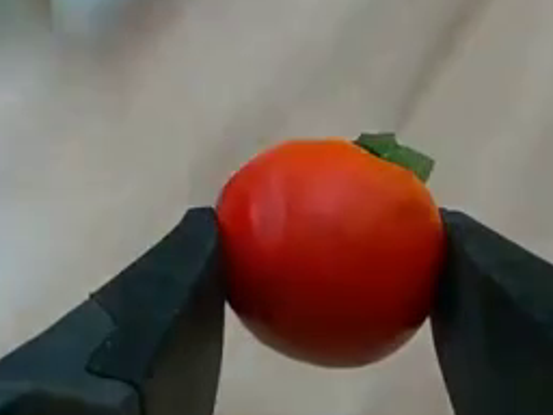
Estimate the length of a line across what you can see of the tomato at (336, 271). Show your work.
Actual size ≈ 3.1 cm
Edge pixels: (321, 142), (347, 365)
Size in the image = √((347 - 321)² + (365 - 142)²) = 225 px
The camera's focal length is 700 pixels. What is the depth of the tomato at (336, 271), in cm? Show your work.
Distance from the camera = focal length · actual size / size in the image = 700 · 3.1 / 225 = 9.6 cm
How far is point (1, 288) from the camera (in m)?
0.267
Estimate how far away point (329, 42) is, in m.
0.319
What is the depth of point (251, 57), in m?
0.321
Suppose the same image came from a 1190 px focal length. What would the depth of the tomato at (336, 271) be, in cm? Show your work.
Distance from the camera = focal length · actual size / size in the image = 1190 · 3.1 / 225 = 16.4 cm
